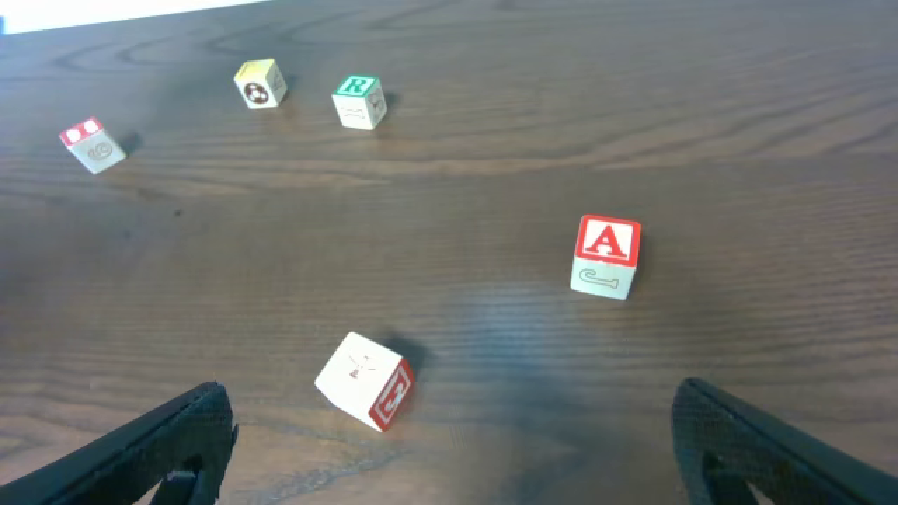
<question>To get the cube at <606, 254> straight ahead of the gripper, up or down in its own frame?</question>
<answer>Down</answer>
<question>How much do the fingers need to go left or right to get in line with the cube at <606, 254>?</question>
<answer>Right by 79 mm</answer>
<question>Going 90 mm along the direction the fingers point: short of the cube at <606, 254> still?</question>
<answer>Yes</answer>
